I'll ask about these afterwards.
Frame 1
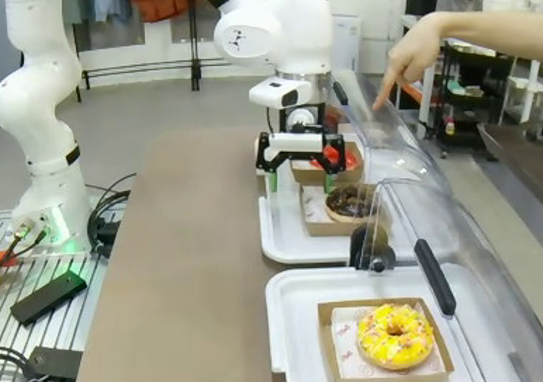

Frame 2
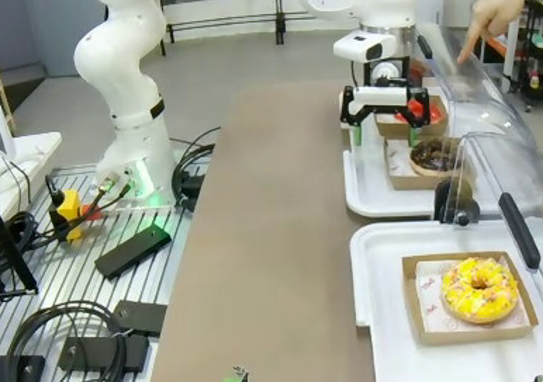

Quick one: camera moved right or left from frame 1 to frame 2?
Left.
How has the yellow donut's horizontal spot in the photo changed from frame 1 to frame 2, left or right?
Right.
